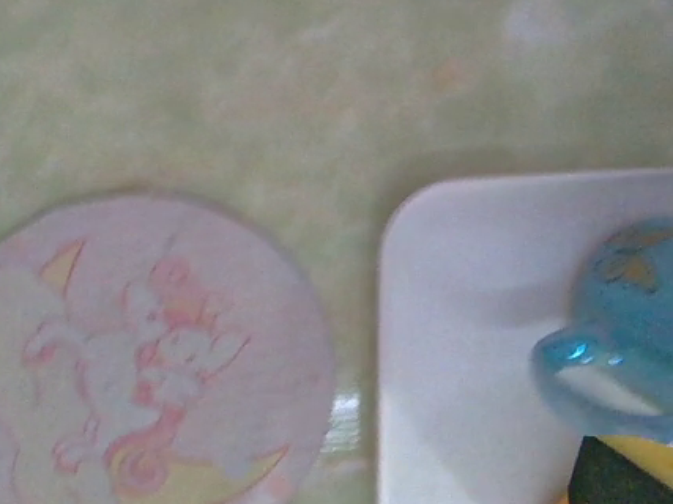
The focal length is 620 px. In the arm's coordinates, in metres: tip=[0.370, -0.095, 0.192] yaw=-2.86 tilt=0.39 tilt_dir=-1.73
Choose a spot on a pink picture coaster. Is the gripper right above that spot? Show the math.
Pink picture coaster: at (134, 377)
Spot straight below the gripper: (202, 234)
Offset right in the image ≈ -0.030 m
Offset up in the image ≈ -0.064 m
Image right, in the arm's axes = (cos(yaw), sin(yaw)) = (cos(-2.86), sin(-2.86)) = (-0.961, -0.278)
Image up, in the arm's axes = (-sin(yaw), cos(yaw)) = (0.278, -0.961)
Move = offset right · image right + offset up · image up = -0.030 · (-0.961, -0.278) + (-0.064) · (0.278, -0.961) = (0.011, 0.070) m
Goal = tip + move = (0.370, -0.095) + (0.011, 0.070) = (0.381, -0.025) m
Length of the move = √(0.011² + 0.070²) = 0.071 m
Lined up (within 0.02 m)? 0.071 ≥ 0.02, so no
